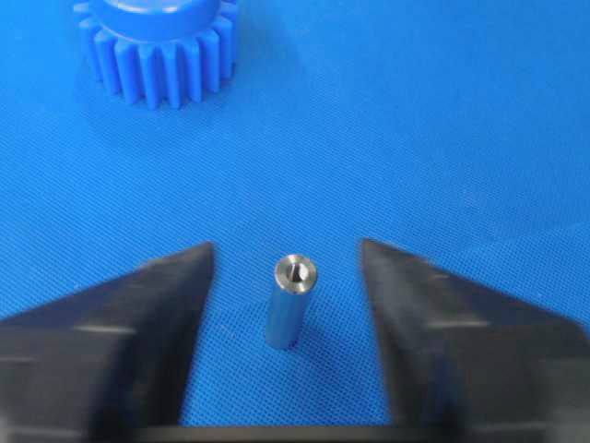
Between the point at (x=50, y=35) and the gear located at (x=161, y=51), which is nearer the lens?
The gear located at (x=161, y=51) is closer to the camera.
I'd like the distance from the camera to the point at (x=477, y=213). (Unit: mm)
It's 233 mm away.
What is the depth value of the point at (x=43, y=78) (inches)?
Somewhere near 9.9 in.
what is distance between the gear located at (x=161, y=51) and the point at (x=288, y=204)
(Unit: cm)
I get 7.5 cm.
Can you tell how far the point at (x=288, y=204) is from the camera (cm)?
It's roughly 22.8 cm from the lens.
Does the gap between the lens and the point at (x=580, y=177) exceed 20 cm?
Yep
